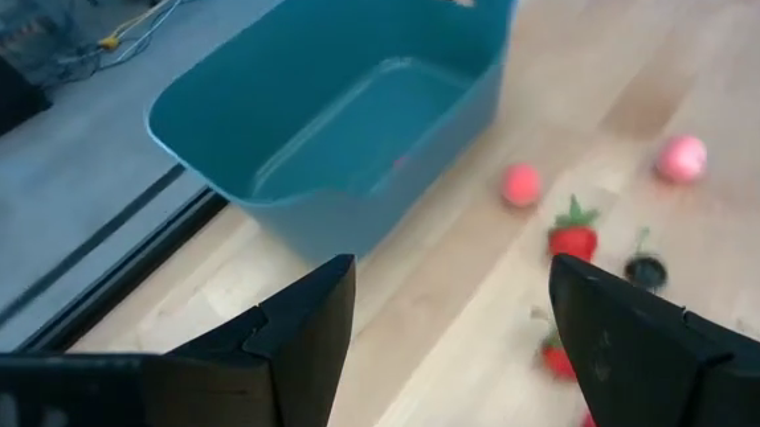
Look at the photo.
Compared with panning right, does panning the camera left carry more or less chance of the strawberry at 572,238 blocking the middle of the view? less
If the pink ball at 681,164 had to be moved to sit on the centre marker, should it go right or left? left
